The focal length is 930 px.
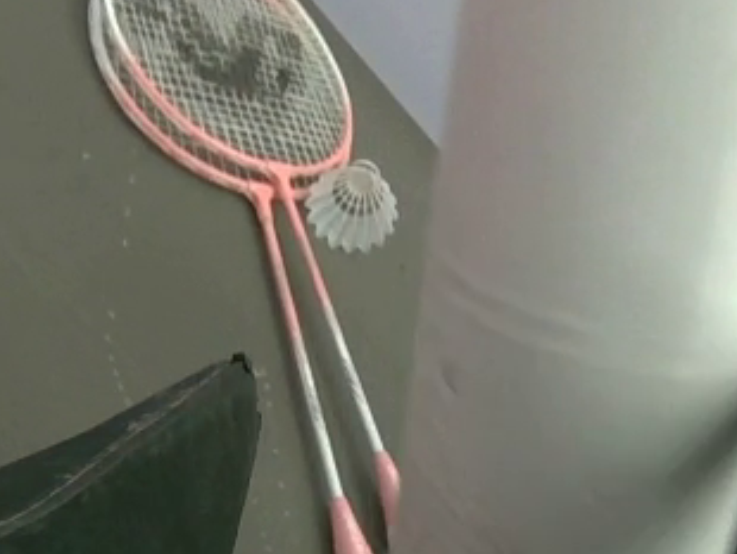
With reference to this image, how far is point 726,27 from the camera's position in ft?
0.357

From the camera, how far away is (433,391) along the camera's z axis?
0.489 ft

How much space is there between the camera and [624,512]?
139 millimetres

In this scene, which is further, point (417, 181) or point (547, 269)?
point (417, 181)

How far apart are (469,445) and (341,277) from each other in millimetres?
512

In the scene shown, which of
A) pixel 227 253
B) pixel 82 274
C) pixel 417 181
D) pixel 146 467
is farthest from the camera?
pixel 417 181

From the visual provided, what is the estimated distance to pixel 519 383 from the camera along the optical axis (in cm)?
13.5

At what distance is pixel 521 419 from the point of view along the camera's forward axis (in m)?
0.137

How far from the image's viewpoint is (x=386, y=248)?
701 mm

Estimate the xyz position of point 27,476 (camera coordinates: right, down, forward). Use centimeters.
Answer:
(-3.5, 2.1, 10.3)

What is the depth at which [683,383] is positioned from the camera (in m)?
0.129

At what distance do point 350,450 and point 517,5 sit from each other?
0.470m

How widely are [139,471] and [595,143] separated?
2.70 inches

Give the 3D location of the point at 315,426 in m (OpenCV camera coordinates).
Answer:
(-0.030, 0.088, 0.559)

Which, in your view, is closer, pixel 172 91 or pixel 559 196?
pixel 559 196

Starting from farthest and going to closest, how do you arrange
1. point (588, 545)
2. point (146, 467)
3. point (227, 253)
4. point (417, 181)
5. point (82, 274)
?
point (417, 181) > point (227, 253) > point (82, 274) > point (588, 545) > point (146, 467)

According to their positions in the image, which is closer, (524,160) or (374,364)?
(524,160)

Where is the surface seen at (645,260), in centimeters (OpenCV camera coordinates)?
(3.7, -0.2, 12.1)

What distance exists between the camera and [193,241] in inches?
23.38

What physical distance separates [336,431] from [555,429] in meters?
0.445

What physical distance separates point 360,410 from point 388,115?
0.315 meters

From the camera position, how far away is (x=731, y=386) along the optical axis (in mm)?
131

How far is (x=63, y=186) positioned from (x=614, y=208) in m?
0.486
